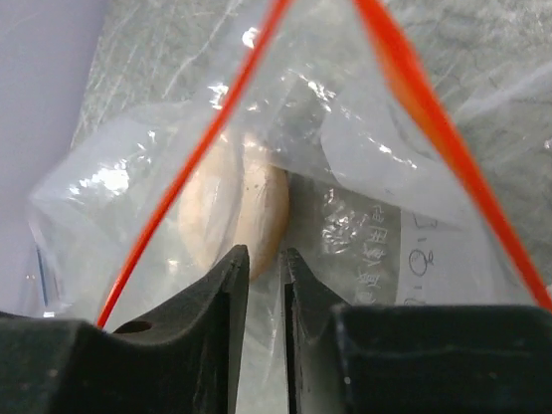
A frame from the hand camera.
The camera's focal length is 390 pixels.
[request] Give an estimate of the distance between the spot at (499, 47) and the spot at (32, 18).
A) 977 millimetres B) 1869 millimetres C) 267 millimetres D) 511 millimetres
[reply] D
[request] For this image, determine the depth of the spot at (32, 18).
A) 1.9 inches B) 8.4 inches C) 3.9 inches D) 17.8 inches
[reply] D
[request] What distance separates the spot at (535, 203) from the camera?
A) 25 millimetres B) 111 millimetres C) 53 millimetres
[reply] B
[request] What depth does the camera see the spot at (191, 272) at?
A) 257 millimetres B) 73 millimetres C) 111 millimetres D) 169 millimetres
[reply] A
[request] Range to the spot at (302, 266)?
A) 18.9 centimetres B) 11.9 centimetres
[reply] B
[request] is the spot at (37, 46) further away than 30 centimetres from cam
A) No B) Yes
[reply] B
